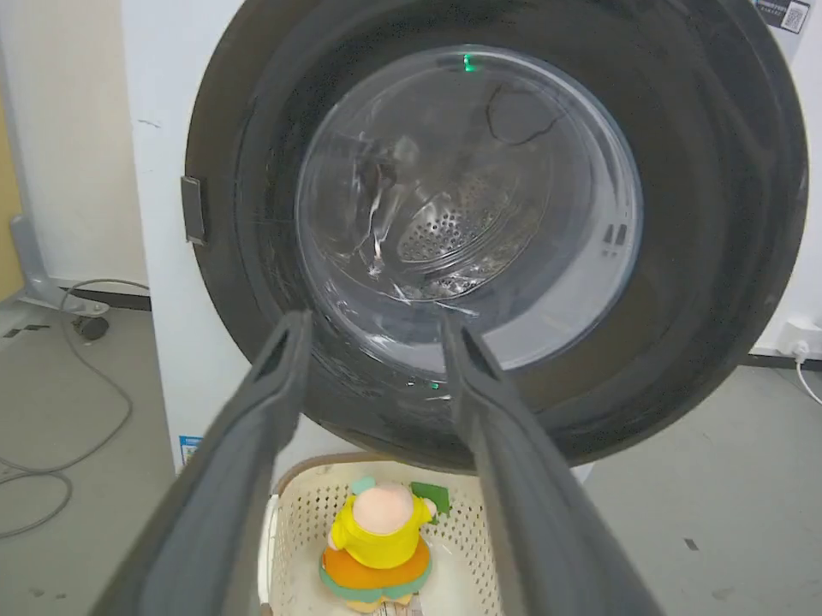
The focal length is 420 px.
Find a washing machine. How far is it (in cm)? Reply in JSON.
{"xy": [515, 163], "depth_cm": 43.7}
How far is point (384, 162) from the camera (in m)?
0.438
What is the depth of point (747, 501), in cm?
76.3
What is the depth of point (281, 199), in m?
0.417
